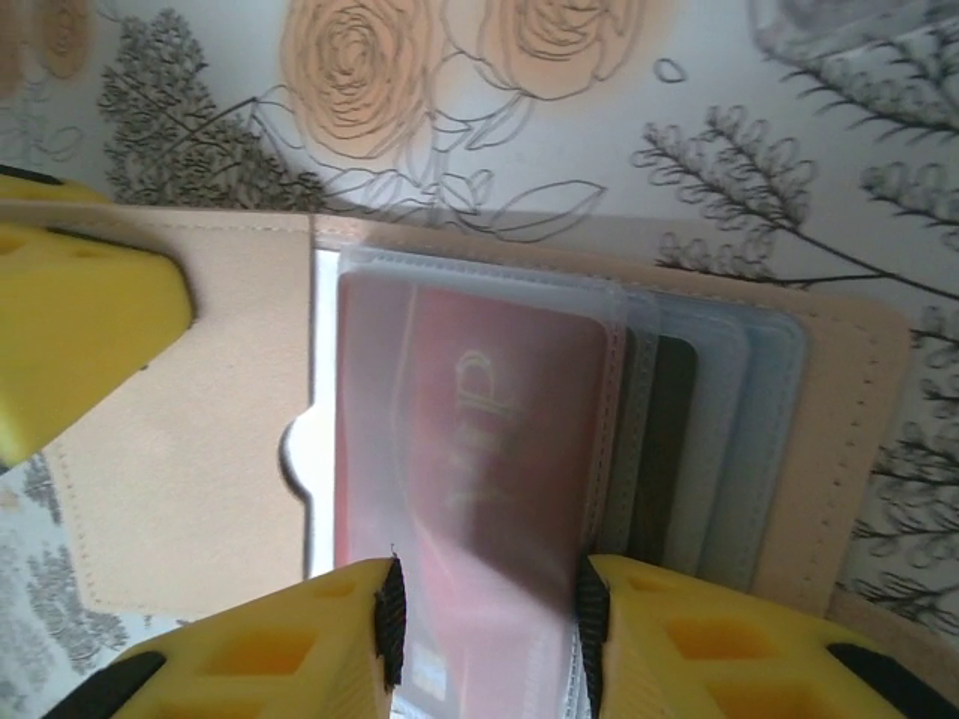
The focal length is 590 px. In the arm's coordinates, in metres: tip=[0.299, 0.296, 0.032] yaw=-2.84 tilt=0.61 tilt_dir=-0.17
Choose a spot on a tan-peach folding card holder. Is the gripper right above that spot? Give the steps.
Tan-peach folding card holder: pixel (180, 480)
Where the gripper would land: (512, 562)
Gap right in the picture ~ -0.084 m
Gap up in the picture ~ 0.001 m
Picture right, in the arm's axes = (cos(yaw), sin(yaw)) = (cos(-2.84), sin(-2.84)) = (-0.955, -0.297)
Picture up, in the arm's axes = (-sin(yaw), cos(yaw)) = (0.297, -0.955)
Move = gap right * picture right + gap up * picture up = -0.084 * (-0.955, -0.297) + 0.001 * (0.297, -0.955) = (0.081, 0.024) m
Goal = tip + move = (0.299, 0.296) + (0.081, 0.024) = (0.380, 0.320) m
Length of the move = sqrt(0.081**2 + 0.024**2) = 0.084 m
Lined up (within 0.02 m)? 0.084 >= 0.02, so no
